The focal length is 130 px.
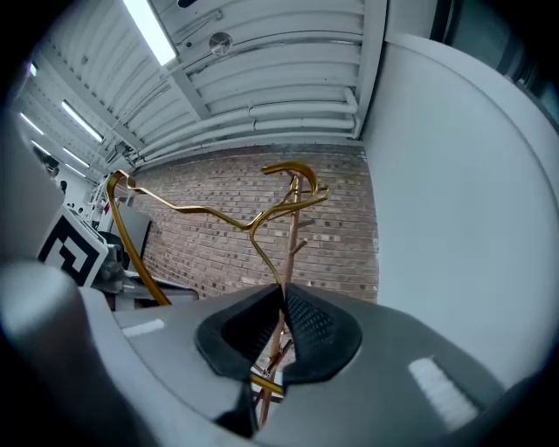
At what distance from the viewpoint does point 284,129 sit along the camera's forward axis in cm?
117.8

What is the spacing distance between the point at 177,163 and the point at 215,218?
1.393 m

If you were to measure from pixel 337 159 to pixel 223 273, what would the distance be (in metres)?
1.492

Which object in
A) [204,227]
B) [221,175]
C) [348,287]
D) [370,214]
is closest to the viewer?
[348,287]

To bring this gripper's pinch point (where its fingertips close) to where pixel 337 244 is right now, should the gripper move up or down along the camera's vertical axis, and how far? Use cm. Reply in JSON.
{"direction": "down", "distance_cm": 12.1}

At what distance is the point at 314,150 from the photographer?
125.6 cm

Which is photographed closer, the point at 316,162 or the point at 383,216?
the point at 383,216

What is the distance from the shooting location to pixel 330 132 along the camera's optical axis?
3.571ft

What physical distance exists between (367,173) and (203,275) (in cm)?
177.6

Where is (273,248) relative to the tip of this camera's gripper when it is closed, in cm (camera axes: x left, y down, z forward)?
(6.2, 15.5, 90.4)

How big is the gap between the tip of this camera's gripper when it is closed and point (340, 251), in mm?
937

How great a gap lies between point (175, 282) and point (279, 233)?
1.195 m

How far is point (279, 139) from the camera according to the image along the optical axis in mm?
1332

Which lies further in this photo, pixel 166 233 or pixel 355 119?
pixel 166 233

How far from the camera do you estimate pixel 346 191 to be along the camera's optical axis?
41.72 inches

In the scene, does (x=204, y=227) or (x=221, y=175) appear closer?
(x=204, y=227)

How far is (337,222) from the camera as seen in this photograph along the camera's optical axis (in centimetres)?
99.1

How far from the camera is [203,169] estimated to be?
145.3 cm

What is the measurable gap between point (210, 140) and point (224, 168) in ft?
1.491

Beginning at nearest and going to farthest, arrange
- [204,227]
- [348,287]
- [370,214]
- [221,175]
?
[348,287]
[370,214]
[204,227]
[221,175]

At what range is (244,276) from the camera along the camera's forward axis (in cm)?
97.7

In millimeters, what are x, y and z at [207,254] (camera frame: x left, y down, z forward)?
(685, 300, 1089)

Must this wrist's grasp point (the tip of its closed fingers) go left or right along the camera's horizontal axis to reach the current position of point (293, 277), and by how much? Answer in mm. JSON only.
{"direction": "right", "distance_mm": 89}

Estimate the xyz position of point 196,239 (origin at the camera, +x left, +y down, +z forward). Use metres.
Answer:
(0.851, 0.177, 1.156)

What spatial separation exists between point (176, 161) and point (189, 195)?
93.3 centimetres

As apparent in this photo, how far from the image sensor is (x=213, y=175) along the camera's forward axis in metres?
1.380

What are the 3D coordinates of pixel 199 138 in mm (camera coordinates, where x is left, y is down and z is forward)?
(995, -999, 1273)
